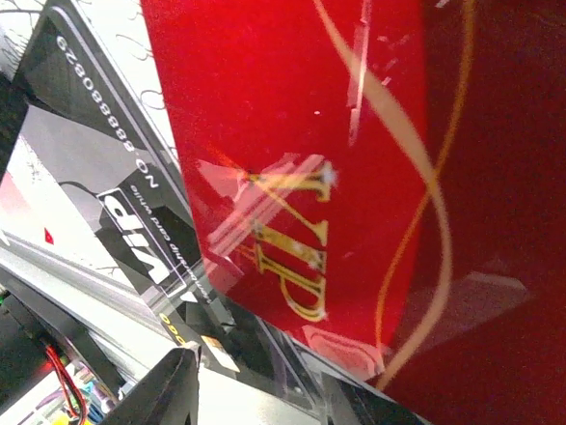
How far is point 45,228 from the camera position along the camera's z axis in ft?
0.47

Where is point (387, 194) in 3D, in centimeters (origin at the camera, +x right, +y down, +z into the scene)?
(1.0, -0.2, 4.1)

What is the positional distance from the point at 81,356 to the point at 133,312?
110 millimetres

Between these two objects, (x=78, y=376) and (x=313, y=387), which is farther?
(x=78, y=376)

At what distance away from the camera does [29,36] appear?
0.07 metres

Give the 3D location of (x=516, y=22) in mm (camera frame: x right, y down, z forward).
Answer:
(15, -12, 27)

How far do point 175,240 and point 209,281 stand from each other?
10mm

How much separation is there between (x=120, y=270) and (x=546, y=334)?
4.02 inches

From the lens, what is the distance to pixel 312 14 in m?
0.04

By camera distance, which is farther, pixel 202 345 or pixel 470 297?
pixel 202 345

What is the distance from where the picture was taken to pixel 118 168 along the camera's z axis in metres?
0.07

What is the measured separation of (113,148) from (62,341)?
0.744 feet

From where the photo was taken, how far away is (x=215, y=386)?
12.1 centimetres

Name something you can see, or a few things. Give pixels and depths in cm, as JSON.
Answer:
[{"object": "black card", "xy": [121, 195], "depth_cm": 8.0}]

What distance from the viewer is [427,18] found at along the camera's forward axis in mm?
30

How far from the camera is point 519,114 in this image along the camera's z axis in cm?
3.0

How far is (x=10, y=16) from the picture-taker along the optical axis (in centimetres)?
6.8
